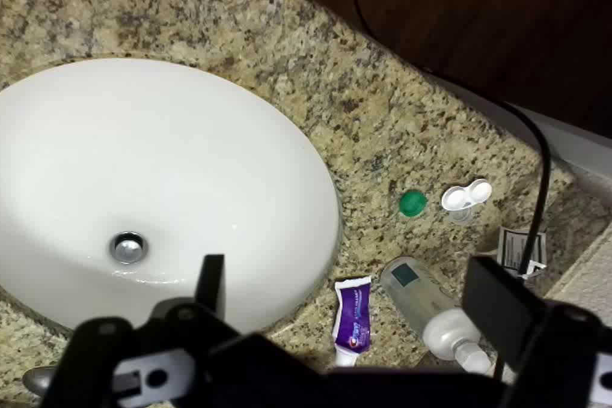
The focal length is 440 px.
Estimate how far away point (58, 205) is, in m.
0.437
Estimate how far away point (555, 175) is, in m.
0.542
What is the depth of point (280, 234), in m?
0.507
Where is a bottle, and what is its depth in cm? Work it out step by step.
Location: (440, 323)
Endpoints: (417, 333), (454, 303)
Span in the image = √((454 − 417)² + (333 − 303)²) = 48 px
Real span ≈ 5.2 cm
Distance = focal length × real span / span in the image = 440 × 5.2 / 48 = 47.7 cm
